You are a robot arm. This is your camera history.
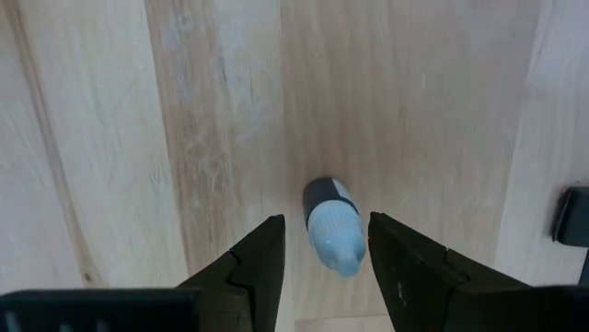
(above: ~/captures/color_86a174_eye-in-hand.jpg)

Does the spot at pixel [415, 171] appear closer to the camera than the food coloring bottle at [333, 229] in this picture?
no
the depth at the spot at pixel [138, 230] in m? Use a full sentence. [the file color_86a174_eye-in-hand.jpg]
The camera is separated from the spot at pixel [138, 230] by 0.126 m.
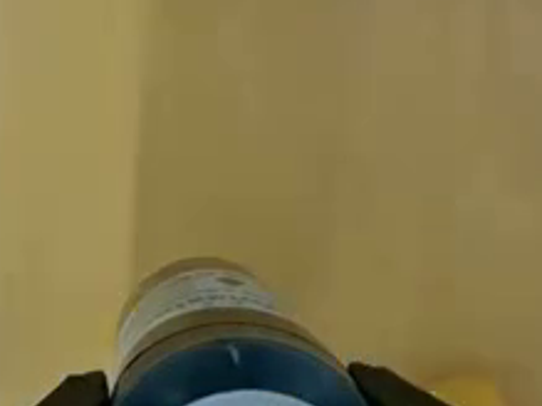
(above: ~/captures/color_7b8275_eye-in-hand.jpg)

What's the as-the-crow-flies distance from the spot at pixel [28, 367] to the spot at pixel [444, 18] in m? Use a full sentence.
The Euclidean distance from the spot at pixel [28, 367] to the spot at pixel [444, 18] measures 0.129 m.
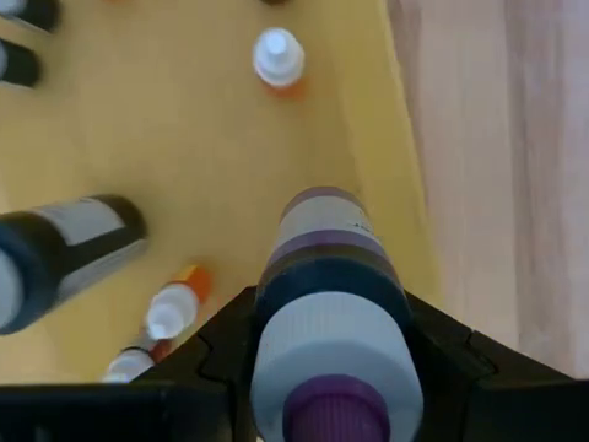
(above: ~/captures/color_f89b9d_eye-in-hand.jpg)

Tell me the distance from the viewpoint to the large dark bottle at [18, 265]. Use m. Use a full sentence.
From the viewpoint of this photo, the large dark bottle at [18, 265] is 0.096 m away.
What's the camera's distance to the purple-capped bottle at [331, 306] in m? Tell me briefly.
The depth of the purple-capped bottle at [331, 306] is 0.068 m.
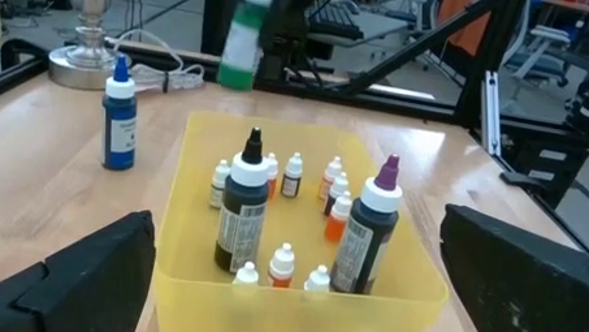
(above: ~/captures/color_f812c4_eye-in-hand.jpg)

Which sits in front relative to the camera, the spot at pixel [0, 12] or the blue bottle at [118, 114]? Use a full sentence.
Looking at the spot at pixel [0, 12] and the blue bottle at [118, 114], the camera sits closer to the blue bottle at [118, 114].
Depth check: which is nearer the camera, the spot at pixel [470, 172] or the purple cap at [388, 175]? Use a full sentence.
Between the spot at pixel [470, 172] and the purple cap at [388, 175], the lens is nearest to the purple cap at [388, 175].
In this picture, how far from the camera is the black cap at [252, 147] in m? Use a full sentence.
From the look of it, the black cap at [252, 147] is 0.294 m from the camera.
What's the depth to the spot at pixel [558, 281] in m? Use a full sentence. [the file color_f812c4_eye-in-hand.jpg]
From where the picture was taken, the spot at pixel [558, 281] is about 0.074 m away.
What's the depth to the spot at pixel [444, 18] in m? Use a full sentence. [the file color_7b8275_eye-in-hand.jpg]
The spot at pixel [444, 18] lies at roughly 0.178 m from the camera.
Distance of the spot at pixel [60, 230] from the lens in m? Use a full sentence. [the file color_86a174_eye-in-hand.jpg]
The spot at pixel [60, 230] is at a depth of 0.125 m.
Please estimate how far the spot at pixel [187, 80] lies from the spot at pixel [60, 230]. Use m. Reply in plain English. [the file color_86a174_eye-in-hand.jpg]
Straight-line distance, the spot at pixel [187, 80] to the spot at pixel [60, 230]: 0.085 m.
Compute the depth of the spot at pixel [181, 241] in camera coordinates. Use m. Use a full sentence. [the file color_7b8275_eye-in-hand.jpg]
From the look of it, the spot at pixel [181, 241] is 0.190 m from the camera.
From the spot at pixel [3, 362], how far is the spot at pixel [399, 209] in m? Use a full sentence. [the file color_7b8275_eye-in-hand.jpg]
The actual distance between the spot at pixel [3, 362] and the spot at pixel [399, 209] is close to 0.106 m.
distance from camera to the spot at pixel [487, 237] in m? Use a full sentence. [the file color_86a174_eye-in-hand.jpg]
The camera sees the spot at pixel [487, 237] at a depth of 0.133 m.
